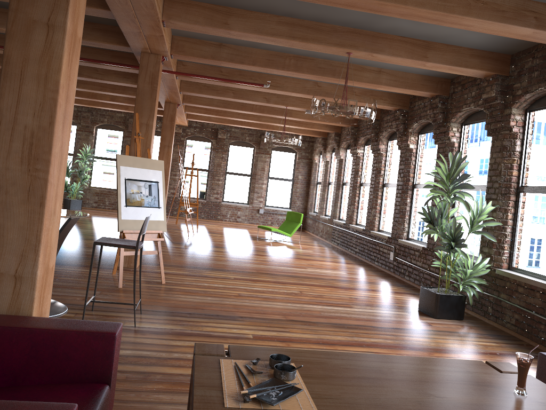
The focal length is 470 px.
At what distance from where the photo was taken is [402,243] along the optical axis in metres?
8.58

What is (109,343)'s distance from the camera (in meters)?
2.24

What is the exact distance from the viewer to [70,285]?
212 inches

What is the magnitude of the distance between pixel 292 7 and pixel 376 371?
4.15 metres

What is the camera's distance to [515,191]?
5.89 meters

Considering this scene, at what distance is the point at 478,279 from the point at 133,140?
4939 mm

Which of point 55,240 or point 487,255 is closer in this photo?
point 55,240

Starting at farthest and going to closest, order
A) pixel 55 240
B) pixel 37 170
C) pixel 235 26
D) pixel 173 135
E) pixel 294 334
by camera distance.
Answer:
pixel 173 135, pixel 235 26, pixel 294 334, pixel 55 240, pixel 37 170

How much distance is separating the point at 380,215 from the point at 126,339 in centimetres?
727

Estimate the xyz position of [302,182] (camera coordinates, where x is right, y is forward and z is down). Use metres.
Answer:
(1.02, 16.55, -0.03)

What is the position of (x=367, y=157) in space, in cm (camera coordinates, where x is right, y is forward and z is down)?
(230, 1157, -63)

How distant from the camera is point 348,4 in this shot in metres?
4.35

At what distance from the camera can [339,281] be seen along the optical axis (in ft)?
24.8

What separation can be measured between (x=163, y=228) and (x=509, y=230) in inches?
172

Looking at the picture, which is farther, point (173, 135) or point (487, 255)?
point (173, 135)

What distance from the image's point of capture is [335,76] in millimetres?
7174

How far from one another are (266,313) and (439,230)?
246 centimetres

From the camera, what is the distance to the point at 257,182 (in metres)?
16.3

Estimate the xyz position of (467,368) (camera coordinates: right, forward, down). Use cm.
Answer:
(101, 246, 96)

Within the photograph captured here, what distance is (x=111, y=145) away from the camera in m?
15.7

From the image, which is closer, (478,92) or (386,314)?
(386,314)

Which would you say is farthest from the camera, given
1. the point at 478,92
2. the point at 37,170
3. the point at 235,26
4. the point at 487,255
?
the point at 478,92

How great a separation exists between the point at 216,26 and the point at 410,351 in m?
4.02
